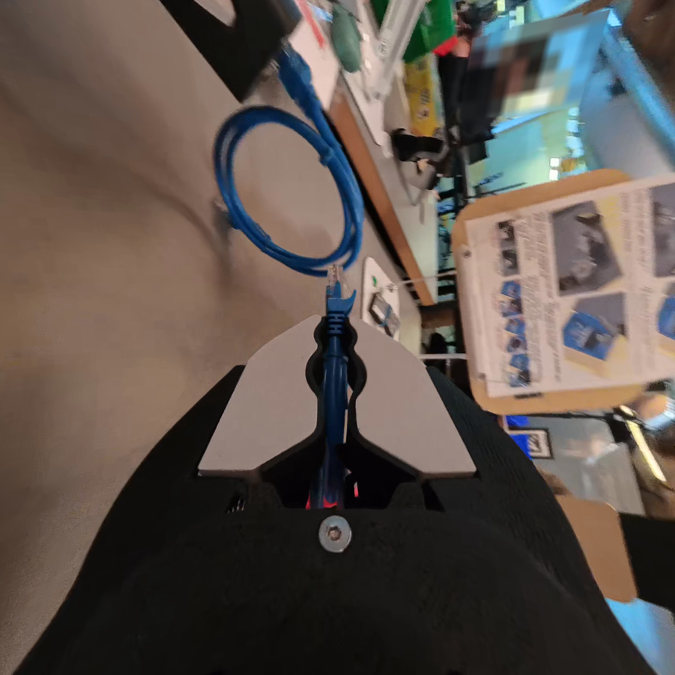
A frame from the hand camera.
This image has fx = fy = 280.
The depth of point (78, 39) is 0.170 metres.
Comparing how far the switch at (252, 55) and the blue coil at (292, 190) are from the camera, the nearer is the switch.
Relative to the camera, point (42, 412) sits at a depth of 0.142 metres.
